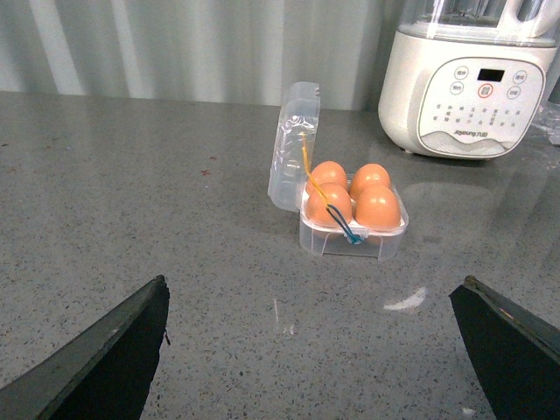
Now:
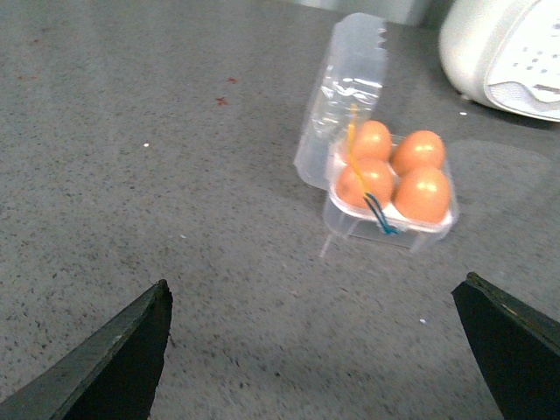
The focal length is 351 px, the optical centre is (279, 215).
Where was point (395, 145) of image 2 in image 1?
[351, 180]
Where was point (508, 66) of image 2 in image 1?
[431, 119]
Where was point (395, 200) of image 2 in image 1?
[355, 217]
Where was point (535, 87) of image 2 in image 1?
[456, 133]
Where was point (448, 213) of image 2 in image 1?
[401, 220]
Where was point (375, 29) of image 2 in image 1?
[313, 88]
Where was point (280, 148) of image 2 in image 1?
[258, 199]
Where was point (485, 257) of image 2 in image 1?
[444, 258]
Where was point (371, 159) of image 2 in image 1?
[330, 184]
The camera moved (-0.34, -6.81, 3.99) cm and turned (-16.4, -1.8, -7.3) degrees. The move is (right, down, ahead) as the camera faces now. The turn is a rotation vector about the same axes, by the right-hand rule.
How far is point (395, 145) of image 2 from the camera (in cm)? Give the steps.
Match in image 1: (351, 180)
Lens distortion: small
Corrected for the turn = (351, 180) rotated by (16.4, 1.8, 7.3) degrees = (379, 83)
Shift in y = 83 - 145 = -62 px
Pixels from centre = 83 - 215 = -132 px
Depth = (focal length × move down - pixels from centre × move ahead) / shift = (351 × (-6.81) - (-132) × 3.99) / (-62) = (-2390.31 - (-526.68)) / (-62) = -1863.63 / (-62) = 30.1 cm
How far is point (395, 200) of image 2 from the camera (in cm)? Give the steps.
Match in image 1: (355, 217)
Lens distortion: small
Corrected for the turn = (355, 217) rotated by (16.4, 1.8, 7.3) degrees = (375, 125)
Shift in y = 125 - 200 = -75 px
Pixels from centre = 125 - 215 = -90 px
Depth = (focal length × move down - pixels from centre × move ahead) / shift = (351 × (-6.81) - (-90) × 3.99) / (-75) = (-2390.31 - (-359.1)) / (-75) = -2031.21 / (-75) = 27.1 cm
